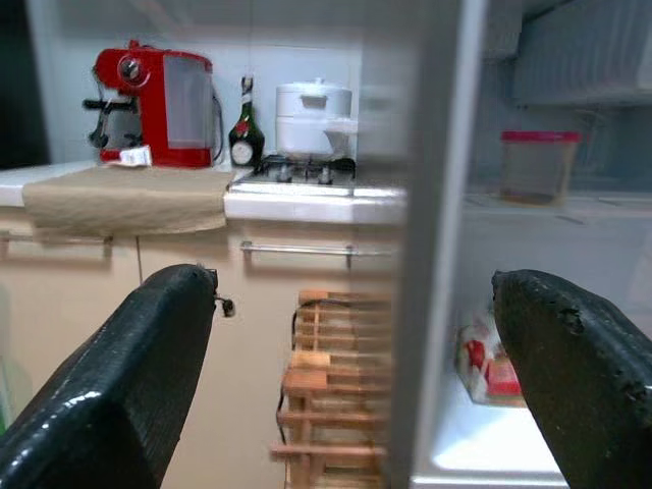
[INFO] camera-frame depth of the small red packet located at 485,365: 0.375 meters.
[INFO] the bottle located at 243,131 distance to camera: 1.050 meters.
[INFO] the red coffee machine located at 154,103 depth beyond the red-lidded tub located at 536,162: 0.577 meters.
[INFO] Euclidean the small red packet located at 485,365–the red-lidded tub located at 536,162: 0.187 meters.
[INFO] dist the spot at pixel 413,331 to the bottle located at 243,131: 0.876 meters.
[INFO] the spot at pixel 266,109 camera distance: 1.129 meters.
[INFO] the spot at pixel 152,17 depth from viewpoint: 1.060 meters.
